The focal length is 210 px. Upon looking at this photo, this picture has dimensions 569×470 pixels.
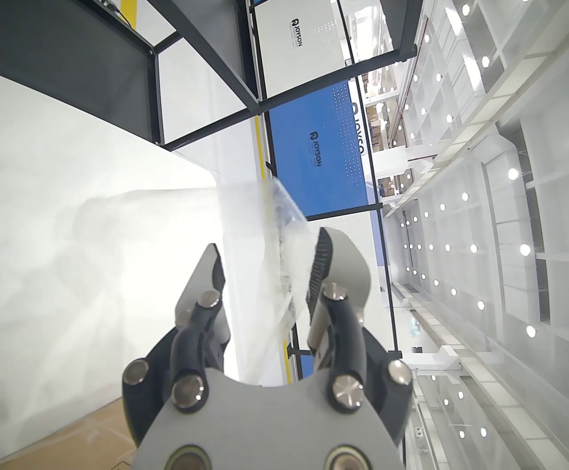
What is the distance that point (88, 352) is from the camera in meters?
0.253

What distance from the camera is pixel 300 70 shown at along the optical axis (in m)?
2.355

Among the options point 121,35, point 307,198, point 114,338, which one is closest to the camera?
point 114,338

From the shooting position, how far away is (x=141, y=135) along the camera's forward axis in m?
0.666

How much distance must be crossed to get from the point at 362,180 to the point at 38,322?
2.310 meters

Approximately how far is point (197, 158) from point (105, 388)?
4.601 feet

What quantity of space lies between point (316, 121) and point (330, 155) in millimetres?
414

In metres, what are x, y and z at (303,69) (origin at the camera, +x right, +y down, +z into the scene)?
(0.348, -1.886, 2.346)

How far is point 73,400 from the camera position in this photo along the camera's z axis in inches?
9.07

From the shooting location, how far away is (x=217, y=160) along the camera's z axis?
1.635 meters

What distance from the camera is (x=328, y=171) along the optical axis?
7.340 feet

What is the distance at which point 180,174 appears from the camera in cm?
42.9

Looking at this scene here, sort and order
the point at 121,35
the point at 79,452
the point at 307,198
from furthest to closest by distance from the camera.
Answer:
the point at 307,198, the point at 121,35, the point at 79,452

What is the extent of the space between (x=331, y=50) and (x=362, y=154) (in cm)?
126.9

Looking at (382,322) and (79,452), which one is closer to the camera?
(79,452)

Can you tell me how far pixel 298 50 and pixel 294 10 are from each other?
22.78 inches

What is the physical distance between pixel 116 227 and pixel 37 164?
4.36 inches

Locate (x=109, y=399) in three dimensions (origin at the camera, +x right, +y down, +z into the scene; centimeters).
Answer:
(-20.4, 20.2, 26.5)

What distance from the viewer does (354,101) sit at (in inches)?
85.18

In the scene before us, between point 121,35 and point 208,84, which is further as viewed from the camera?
point 208,84

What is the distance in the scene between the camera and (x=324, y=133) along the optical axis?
2.256 metres

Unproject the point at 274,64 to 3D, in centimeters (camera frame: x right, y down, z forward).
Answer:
(1.2, -204.3, 246.5)
